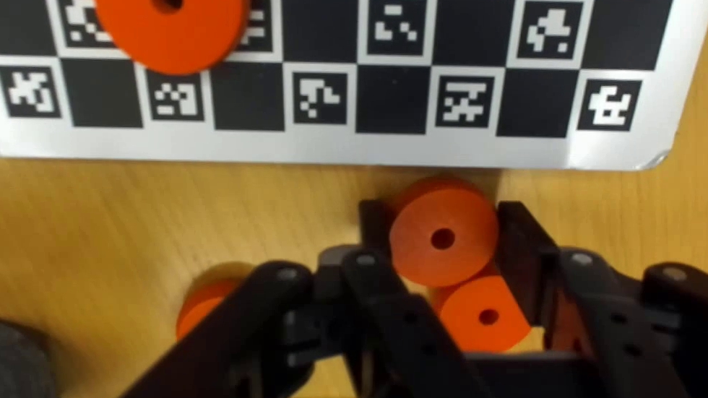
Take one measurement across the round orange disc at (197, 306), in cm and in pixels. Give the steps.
True size: about 2.2 cm
Edge pixels: (176, 326), (226, 279)
Size in the image = sqrt((226 - 176)^2 + (326 - 279)^2) = 69 px
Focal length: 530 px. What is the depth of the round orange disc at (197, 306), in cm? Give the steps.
Distance = focal length * true size / size in the image = 530 * 2.2 / 69 = 16.9 cm
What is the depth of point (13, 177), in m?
0.165
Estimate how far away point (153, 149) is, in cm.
15.4
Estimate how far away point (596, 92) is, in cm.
14.6
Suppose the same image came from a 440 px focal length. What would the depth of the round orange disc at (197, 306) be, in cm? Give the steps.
Distance = focal length * true size / size in the image = 440 * 2.2 / 69 = 14.0 cm
